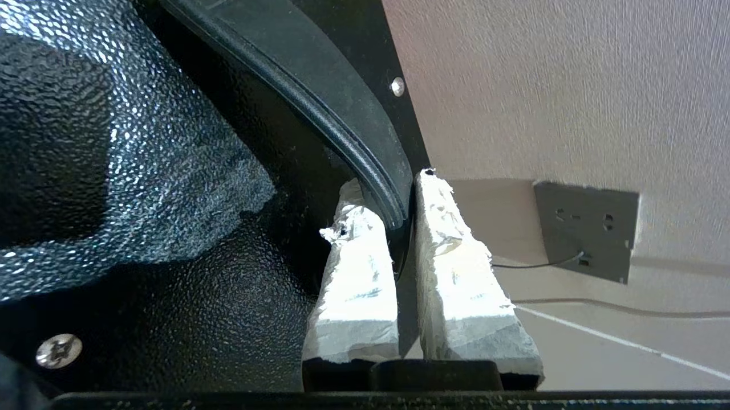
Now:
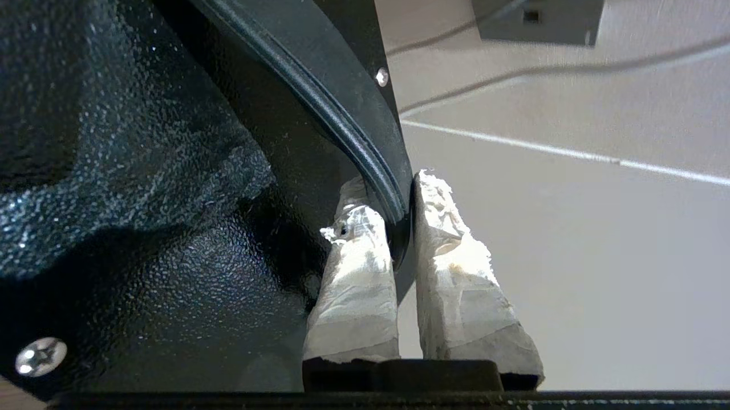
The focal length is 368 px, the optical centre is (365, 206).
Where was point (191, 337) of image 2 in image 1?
out of view
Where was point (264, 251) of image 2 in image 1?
moved
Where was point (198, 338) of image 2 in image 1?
out of view
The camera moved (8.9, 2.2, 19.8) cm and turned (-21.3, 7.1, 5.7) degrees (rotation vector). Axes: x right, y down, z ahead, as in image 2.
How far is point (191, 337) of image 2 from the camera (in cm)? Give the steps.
Same point in image 1: out of view, so can't triangulate
Depth by eye ~ 11.9 cm
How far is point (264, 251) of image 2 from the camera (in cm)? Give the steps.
Same point in image 1: it moved, so can't triangulate
Depth by eye ~ 13.4 cm
